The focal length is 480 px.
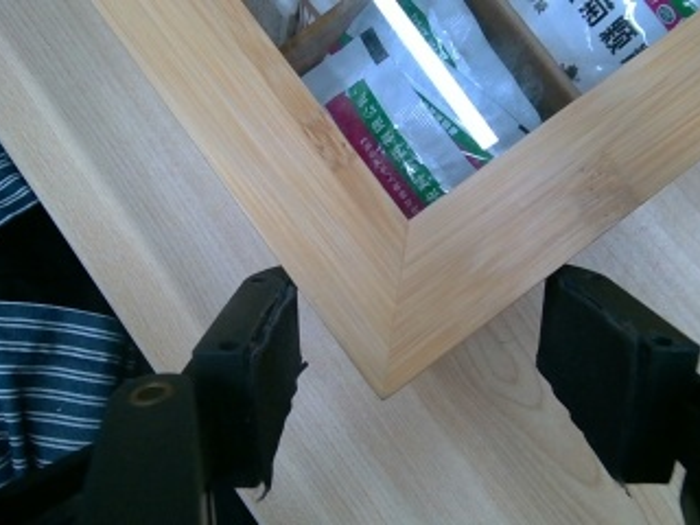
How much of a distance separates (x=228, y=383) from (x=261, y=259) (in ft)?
0.422

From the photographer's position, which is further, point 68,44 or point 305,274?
point 68,44

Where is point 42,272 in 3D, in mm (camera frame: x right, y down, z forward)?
(-152, 5, 245)

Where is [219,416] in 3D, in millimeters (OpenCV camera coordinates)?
(-19, 23, 72)

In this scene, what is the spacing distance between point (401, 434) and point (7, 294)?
193mm

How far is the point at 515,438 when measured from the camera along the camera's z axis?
182 mm

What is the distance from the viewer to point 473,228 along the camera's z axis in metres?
0.085

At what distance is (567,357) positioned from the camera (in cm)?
8.5

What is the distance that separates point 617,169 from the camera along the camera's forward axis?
82 millimetres

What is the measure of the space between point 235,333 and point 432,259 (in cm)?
3.6

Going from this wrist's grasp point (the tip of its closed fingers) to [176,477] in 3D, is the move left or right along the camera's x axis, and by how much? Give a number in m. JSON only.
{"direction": "left", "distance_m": 0.035}

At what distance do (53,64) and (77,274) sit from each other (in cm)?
9.7

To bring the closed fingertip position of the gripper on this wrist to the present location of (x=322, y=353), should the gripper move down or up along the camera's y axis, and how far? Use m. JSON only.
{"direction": "down", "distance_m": 0.030}

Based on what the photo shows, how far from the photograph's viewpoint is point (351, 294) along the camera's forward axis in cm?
8.5

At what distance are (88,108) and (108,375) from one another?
0.392 feet

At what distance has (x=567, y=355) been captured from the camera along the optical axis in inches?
3.34

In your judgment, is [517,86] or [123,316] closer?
[517,86]

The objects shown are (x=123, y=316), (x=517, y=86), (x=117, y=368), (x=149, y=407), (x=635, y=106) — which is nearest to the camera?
(x=149, y=407)

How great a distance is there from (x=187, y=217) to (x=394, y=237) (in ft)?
0.452

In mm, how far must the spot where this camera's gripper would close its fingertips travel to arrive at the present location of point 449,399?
91

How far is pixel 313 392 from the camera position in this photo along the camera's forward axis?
0.192 m

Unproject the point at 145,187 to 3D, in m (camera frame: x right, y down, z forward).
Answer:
(-0.085, -0.032, 0.203)

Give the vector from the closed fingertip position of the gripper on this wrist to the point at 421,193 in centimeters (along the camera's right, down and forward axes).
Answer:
(0.3, -2.5, 1.6)

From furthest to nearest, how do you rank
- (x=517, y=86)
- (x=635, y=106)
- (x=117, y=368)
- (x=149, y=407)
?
(x=117, y=368), (x=517, y=86), (x=635, y=106), (x=149, y=407)

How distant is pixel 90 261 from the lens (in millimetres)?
204

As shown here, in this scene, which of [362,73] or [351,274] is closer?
[351,274]

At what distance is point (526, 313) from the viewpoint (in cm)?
18.4
